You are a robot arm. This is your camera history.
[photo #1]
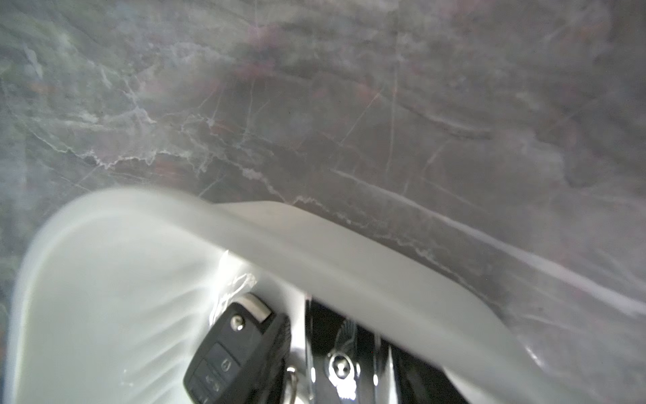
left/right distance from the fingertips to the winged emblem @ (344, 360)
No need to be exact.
right 4 mm

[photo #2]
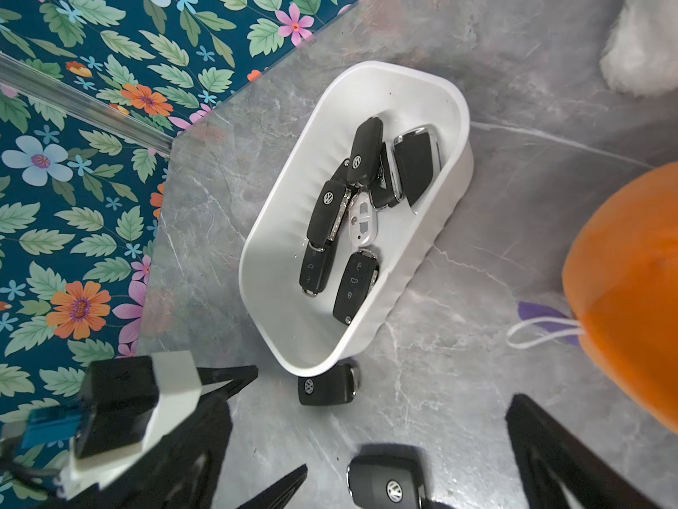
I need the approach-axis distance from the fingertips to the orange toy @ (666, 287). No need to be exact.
about 23 mm

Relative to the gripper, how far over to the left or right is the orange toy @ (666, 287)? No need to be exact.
right 108 mm

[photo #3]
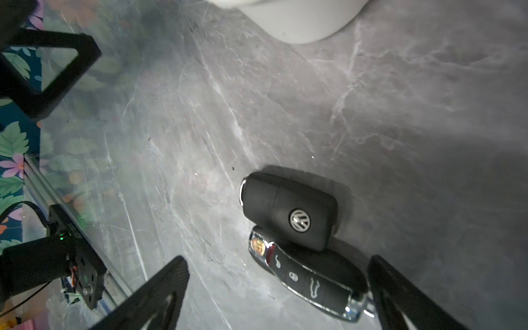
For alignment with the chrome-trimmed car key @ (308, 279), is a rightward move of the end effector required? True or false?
true

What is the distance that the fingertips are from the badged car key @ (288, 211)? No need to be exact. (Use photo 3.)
about 29 mm

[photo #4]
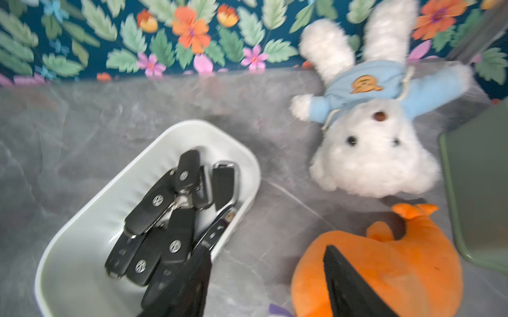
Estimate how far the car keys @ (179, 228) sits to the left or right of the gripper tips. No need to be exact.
left 111 mm

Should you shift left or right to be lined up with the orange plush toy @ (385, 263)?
right

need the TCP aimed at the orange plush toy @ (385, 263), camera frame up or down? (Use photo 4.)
down

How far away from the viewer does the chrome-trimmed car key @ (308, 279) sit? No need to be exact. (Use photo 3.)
about 102 mm

